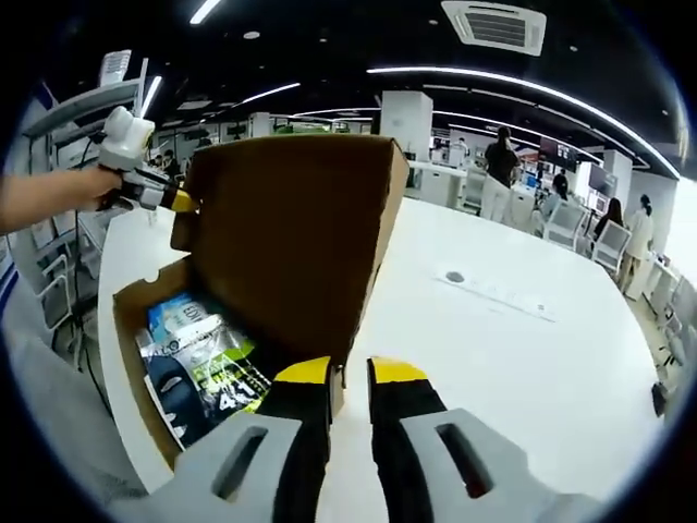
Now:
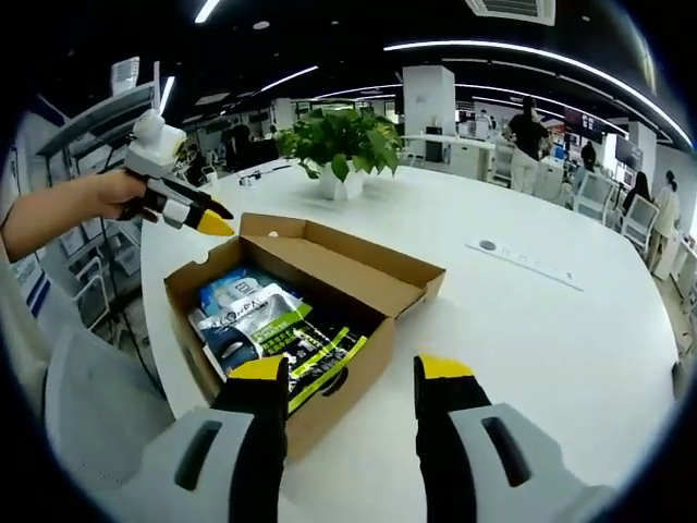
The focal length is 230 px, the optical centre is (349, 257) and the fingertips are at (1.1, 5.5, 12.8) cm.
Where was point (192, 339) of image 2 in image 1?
[135, 365]
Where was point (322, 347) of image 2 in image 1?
[264, 391]
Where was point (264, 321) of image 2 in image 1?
[205, 356]
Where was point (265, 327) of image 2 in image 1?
[205, 362]
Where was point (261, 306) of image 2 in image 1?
[205, 338]
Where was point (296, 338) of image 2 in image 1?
[236, 379]
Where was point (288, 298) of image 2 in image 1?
[231, 331]
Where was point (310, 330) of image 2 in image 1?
[252, 371]
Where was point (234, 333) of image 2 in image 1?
[175, 366]
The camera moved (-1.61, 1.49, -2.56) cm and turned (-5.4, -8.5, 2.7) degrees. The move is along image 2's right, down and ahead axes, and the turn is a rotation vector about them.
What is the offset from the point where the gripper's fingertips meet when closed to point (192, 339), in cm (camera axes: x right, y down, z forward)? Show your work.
In image 1: (135, 365)
Lens distortion: too large to triangulate
Depth by eye ≈ 20.8 cm
Right of the camera ≈ -18.2 cm
Down from the camera ≈ 9.5 cm
From the fingertips = (right, down, depth) − fingertips = (-18.2, 9.5, 20.8) − (1.1, 5.5, 12.8) = (-19.3, 4.0, 8.0) cm
Between the fingers? no
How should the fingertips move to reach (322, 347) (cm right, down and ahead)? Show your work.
In image 1: (264, 391)
Lens distortion: too large to triangulate
Depth by eye ≈ 20.1 cm
Right of the camera ≈ -2.5 cm
Down from the camera ≈ 8.3 cm
From the fingertips = (right, down, depth) − fingertips = (-2.5, 8.3, 20.1) − (1.1, 5.5, 12.8) = (-3.6, 2.8, 7.3) cm
Between the fingers? no
